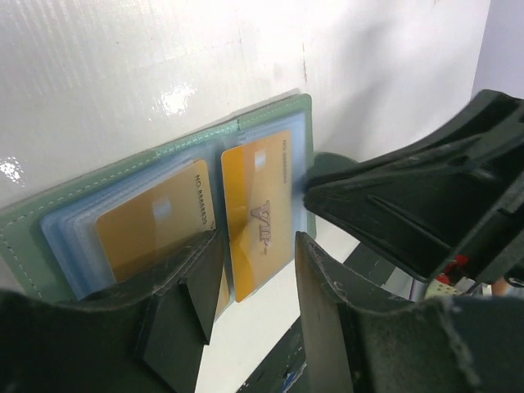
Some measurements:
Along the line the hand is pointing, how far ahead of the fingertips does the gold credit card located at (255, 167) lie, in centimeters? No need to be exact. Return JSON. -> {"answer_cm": 4}
